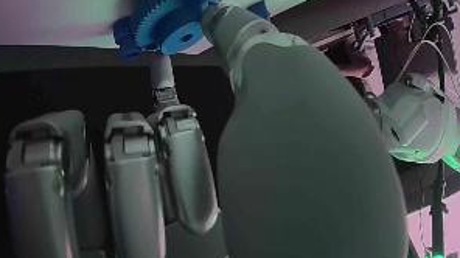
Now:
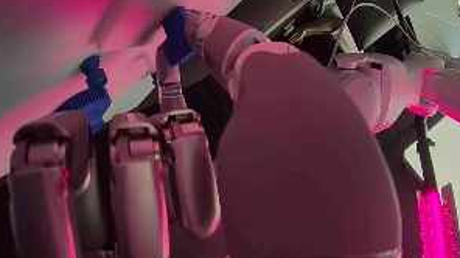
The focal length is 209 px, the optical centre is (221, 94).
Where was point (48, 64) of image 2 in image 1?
out of view
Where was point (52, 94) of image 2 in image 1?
out of view
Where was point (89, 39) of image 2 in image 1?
out of view
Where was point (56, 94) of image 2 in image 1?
out of view
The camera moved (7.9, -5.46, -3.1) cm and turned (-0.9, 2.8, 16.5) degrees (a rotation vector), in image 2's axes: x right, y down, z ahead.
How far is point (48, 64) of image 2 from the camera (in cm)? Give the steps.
In image 1: out of view, so can't triangulate
Depth by eye ≈ 9.1 cm
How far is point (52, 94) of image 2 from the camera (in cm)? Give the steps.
In image 1: out of view, so can't triangulate
Depth by eye ≈ 11.4 cm
